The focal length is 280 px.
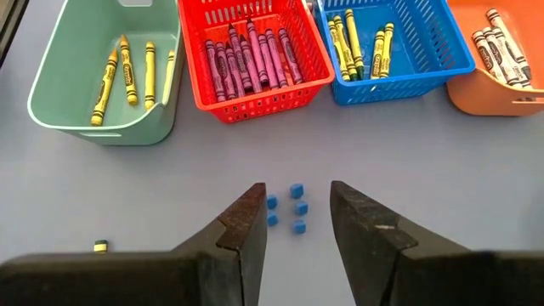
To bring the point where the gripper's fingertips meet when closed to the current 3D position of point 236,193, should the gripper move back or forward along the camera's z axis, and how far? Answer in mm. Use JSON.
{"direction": "forward", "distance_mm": 136}

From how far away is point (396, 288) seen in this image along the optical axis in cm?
6.0

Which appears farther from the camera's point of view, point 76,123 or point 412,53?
point 412,53

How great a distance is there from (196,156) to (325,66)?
13.9cm

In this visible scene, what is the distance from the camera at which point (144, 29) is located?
301 millimetres

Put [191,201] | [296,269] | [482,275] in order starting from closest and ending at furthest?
[482,275] < [296,269] < [191,201]

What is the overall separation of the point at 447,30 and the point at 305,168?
0.17 m

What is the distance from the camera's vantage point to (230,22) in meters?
0.31

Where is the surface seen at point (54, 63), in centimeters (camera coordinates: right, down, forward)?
(-18.7, -7.8, 23.6)

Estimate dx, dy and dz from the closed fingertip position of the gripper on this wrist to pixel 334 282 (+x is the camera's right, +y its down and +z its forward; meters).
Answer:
(0.039, 0.083, 0.109)

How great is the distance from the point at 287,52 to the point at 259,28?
49 millimetres

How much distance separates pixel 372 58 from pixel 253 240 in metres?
0.27

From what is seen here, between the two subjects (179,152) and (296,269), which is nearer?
(296,269)

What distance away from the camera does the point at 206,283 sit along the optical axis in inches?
1.61

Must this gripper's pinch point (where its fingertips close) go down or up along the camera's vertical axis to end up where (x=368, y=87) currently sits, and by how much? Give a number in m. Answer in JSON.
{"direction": "up", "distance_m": 0.073}

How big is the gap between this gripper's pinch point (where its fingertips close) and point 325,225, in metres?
0.14

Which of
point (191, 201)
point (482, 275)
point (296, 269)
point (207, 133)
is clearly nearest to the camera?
point (482, 275)

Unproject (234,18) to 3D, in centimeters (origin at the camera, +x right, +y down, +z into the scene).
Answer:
(-4.2, -15.1, 30.8)

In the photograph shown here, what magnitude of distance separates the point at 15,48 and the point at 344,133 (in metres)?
0.38

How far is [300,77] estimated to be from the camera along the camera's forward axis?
0.906 feet

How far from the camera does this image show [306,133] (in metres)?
0.26

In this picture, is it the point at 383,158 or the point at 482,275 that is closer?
the point at 482,275

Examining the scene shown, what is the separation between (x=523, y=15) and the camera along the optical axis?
0.29 m

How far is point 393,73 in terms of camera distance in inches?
11.14

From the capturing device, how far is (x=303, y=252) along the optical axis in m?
0.23

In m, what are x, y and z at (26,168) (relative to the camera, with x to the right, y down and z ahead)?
(-0.232, 0.014, 0.260)

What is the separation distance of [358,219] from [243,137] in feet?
0.64
